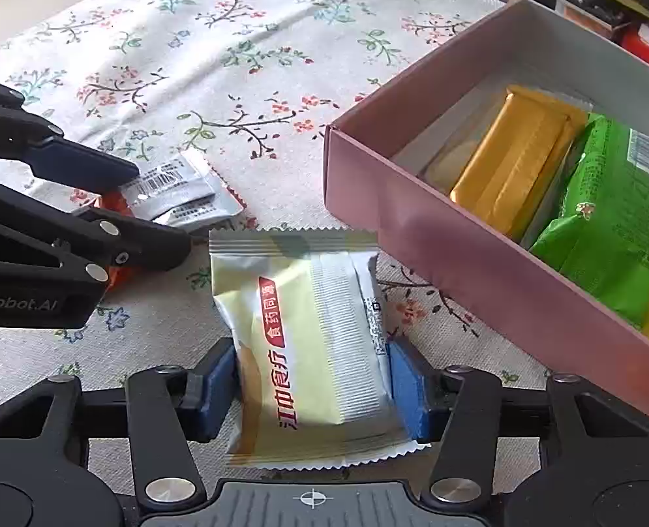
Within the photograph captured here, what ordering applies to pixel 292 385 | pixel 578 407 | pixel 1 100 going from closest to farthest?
pixel 578 407, pixel 292 385, pixel 1 100

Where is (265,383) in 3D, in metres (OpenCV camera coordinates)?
(-0.016, 0.033, 0.130)

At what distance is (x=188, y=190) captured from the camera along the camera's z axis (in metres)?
0.194

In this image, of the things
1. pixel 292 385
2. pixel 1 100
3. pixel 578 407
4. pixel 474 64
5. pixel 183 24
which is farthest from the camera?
pixel 183 24

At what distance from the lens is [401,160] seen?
223mm

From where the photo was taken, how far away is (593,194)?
0.527 ft

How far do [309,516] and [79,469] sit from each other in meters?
0.032

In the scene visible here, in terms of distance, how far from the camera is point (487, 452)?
0.221 ft

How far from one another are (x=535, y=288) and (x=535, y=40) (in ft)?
0.669

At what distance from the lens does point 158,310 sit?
0.582 feet

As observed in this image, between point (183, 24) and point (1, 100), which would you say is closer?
point (1, 100)

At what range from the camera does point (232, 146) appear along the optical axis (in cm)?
23.0

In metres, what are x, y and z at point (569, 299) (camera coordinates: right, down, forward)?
(0.078, 0.013, 0.142)

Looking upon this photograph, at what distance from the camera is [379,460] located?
136 millimetres

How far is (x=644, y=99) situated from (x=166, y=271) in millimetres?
288

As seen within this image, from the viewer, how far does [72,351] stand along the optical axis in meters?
0.165

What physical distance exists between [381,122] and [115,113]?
14.8 cm

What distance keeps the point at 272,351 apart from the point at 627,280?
0.126 meters

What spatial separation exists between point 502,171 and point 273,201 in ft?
0.320

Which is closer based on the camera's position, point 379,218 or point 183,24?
point 379,218

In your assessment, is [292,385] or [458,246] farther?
[458,246]

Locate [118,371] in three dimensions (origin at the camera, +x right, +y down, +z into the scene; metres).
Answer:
(-0.074, 0.040, 0.162)

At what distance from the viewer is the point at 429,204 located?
0.525ft
